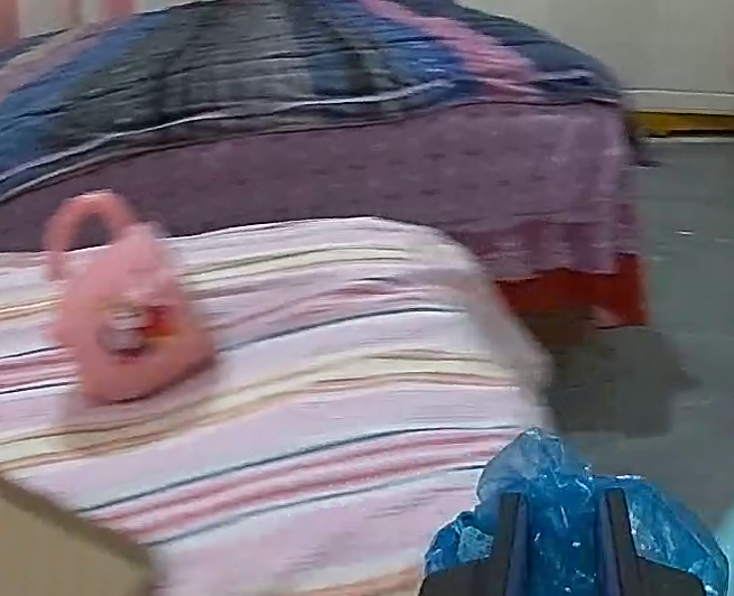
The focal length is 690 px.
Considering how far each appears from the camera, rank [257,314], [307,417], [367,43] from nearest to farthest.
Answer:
1. [307,417]
2. [257,314]
3. [367,43]

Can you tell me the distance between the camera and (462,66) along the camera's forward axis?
0.914 m

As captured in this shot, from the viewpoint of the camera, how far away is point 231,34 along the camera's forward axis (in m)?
1.271

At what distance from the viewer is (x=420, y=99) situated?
0.871m

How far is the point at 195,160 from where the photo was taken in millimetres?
858

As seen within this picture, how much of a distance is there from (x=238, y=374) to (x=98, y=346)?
72mm

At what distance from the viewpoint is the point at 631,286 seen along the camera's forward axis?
970 mm

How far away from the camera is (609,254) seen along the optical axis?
3.066 feet

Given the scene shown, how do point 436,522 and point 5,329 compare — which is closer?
point 436,522

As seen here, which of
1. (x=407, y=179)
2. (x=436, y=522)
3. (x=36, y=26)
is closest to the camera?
(x=436, y=522)

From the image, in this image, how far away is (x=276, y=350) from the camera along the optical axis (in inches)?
13.91

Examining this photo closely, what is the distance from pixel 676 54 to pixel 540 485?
2.519 metres

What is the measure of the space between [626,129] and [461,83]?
24.8 cm

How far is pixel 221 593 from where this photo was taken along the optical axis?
0.748 ft

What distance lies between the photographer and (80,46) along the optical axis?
1566 mm

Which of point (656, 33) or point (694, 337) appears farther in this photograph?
point (656, 33)

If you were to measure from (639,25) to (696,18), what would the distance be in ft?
0.762

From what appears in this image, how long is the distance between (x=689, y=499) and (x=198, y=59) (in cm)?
98.3

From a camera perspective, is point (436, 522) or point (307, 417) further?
point (307, 417)

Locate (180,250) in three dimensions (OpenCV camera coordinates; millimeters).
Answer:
(-127, -32, 456)

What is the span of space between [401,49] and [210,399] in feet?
2.546

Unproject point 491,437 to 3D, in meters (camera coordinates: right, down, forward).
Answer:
(0.051, 0.059, 0.285)

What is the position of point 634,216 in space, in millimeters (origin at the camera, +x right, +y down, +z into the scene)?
(375, -119, 927)
